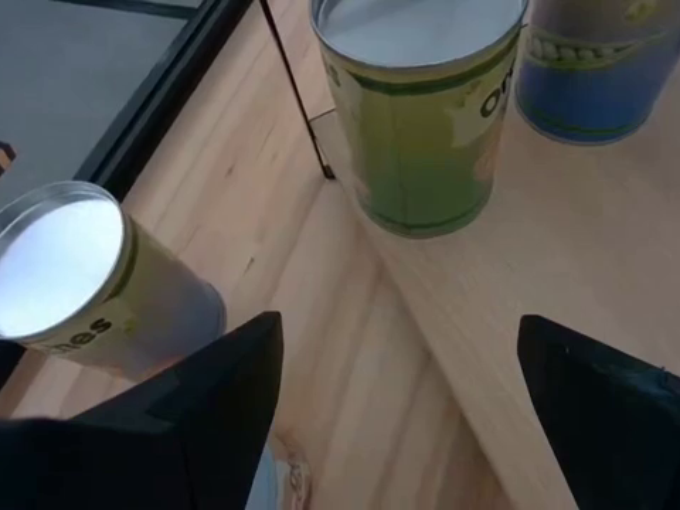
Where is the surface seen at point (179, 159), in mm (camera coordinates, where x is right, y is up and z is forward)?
(-111, 66, 326)

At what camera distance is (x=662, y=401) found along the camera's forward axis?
6.2 cm

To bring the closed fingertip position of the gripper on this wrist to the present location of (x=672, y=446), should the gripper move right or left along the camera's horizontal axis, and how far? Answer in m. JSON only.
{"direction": "right", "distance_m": 0.028}

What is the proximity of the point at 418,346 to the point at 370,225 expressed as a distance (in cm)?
6.8

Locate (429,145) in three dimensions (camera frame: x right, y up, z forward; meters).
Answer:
(0.031, 0.038, 0.157)

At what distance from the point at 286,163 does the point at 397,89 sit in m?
0.176

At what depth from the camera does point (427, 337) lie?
19.2cm

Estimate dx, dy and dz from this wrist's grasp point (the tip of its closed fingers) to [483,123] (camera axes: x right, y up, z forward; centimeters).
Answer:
(3.3, 6.6, 4.7)

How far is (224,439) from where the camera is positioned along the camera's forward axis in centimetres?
7.2

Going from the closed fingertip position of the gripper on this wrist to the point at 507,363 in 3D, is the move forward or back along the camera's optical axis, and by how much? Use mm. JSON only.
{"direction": "forward", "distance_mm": 72}

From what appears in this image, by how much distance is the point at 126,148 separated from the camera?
0.313m

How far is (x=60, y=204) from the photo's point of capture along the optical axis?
0.637ft

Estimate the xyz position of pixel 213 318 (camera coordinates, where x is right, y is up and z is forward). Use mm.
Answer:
(-67, -34, 249)

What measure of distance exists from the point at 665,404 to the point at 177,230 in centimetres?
28.2

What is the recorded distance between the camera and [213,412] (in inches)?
2.69

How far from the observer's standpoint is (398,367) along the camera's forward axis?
23.2 centimetres

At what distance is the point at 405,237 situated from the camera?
21.5 centimetres

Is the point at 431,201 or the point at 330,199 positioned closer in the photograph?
the point at 431,201

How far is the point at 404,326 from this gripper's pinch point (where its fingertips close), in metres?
0.135

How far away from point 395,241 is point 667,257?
117 mm

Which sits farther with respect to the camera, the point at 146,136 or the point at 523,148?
the point at 146,136

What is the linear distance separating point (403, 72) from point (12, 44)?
2.545m

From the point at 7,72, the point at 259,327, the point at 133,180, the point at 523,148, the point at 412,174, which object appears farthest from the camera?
the point at 7,72

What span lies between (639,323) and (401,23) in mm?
147

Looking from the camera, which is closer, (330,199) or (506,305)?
(506,305)

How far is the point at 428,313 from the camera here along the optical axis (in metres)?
0.196

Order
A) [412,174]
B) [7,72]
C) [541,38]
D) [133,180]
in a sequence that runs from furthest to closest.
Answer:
[7,72] → [133,180] → [541,38] → [412,174]
